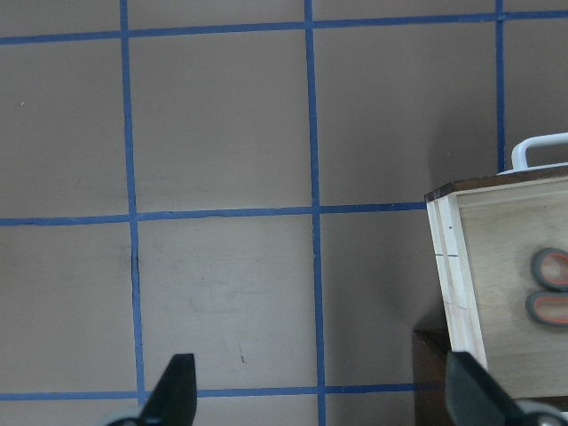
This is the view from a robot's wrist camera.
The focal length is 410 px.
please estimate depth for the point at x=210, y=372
22 inches
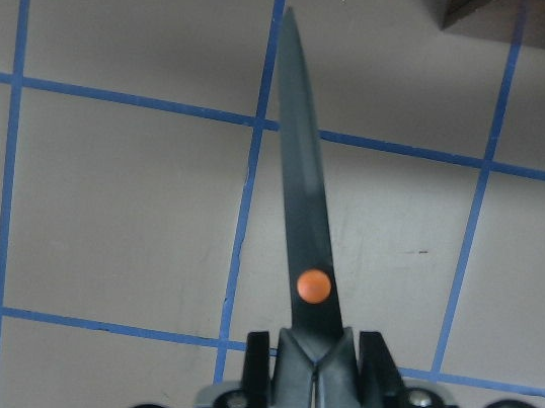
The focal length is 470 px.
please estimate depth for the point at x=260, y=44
18 inches
